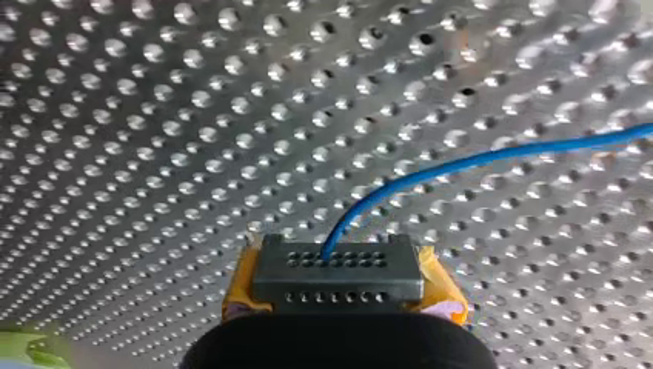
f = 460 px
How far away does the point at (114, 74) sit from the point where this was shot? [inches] Depth: 8.9 in.
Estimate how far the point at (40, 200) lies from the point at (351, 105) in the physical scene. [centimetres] Somewhere around 22.6 cm.
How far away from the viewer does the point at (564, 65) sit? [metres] Its depth is about 0.174 m.
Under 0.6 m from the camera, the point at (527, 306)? Yes
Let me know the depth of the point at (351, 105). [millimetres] 205 mm, roughly.
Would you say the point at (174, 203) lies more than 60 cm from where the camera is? No
